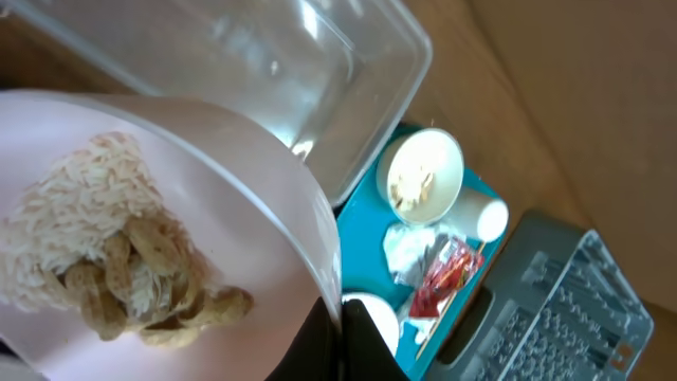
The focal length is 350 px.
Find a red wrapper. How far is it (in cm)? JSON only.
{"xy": [457, 264], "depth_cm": 50.2}
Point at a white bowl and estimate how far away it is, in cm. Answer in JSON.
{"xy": [428, 148], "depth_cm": 44.3}
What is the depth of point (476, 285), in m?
0.617
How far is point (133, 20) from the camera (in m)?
0.294
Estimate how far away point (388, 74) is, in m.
0.383
